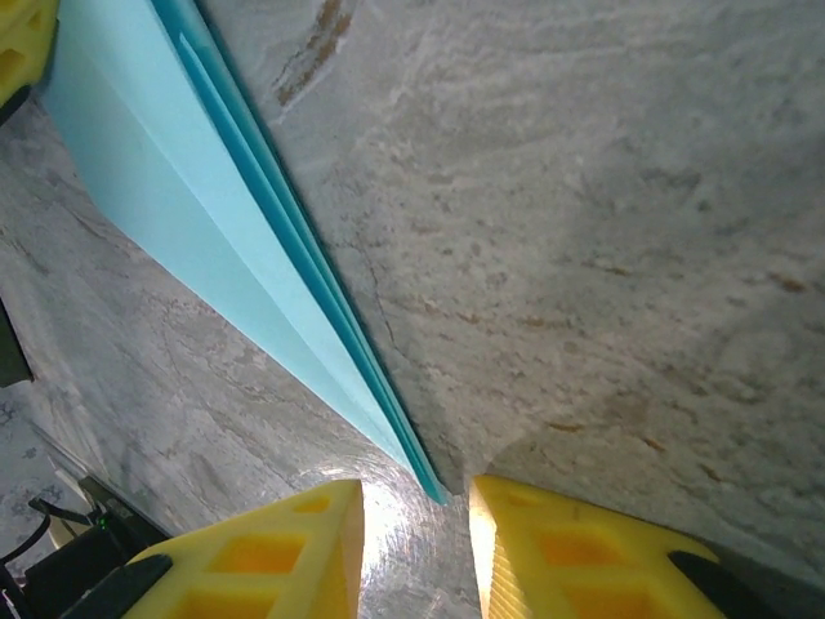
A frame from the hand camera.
Is 8.7 in more than the distance from the fingertips to the light-blue paper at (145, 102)? -> Yes
